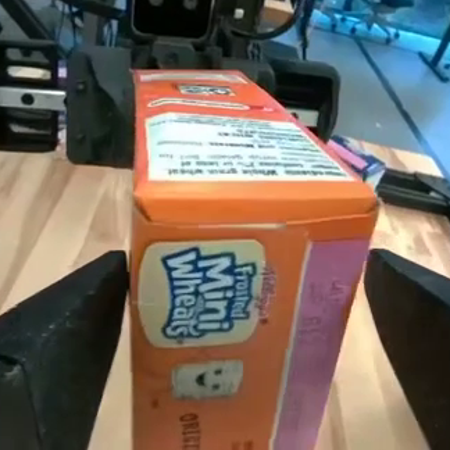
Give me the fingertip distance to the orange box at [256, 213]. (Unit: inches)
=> 1.2 in
